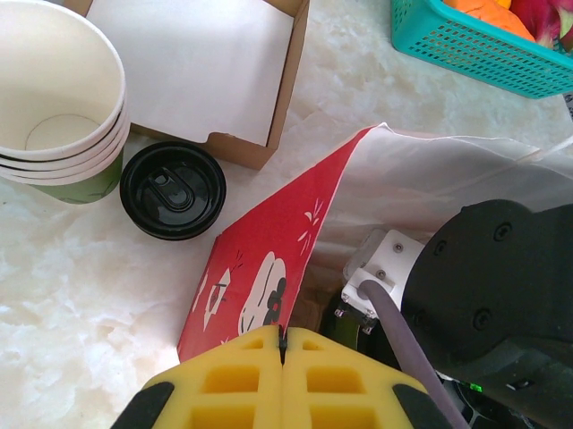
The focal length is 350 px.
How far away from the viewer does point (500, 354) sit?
0.086 metres

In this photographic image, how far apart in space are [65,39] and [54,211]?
16.1 cm

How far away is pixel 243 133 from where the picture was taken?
369 millimetres

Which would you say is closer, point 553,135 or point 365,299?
point 365,299

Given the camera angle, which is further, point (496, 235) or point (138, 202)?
point (138, 202)

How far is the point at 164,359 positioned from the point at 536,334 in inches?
11.70

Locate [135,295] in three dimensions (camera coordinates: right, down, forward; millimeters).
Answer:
(-129, 69, 312)

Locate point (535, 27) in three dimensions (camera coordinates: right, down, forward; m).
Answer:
(0.373, -0.278, 0.509)

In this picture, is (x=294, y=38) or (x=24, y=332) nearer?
(x=24, y=332)

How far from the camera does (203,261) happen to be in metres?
0.338

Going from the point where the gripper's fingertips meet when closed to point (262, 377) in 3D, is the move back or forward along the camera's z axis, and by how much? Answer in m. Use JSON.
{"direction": "back", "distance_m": 0.027}

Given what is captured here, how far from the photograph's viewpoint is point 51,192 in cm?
26.4

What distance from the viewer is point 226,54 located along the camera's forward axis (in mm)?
380

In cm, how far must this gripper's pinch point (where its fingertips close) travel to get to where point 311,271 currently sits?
24.2

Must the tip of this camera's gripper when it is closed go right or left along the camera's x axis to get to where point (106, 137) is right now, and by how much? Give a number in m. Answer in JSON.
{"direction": "left", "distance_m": 0.102}

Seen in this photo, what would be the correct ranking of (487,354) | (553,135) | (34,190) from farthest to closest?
1. (553,135)
2. (34,190)
3. (487,354)

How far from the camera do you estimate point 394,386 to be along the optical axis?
2.50 inches

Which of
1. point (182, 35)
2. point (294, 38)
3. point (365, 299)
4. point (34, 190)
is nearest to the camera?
point (365, 299)

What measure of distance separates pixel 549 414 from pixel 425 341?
0.036m

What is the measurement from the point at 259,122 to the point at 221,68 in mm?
71

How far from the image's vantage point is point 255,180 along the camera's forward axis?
374 millimetres

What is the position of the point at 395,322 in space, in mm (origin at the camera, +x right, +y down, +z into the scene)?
(40, 37, 123)

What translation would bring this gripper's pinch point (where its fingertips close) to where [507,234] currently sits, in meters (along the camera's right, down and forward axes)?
(0.062, -0.030, 0.002)

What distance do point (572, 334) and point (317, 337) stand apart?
2.11 inches

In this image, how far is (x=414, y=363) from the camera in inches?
4.00

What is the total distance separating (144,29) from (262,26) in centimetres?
13.1

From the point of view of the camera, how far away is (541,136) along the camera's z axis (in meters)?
0.549
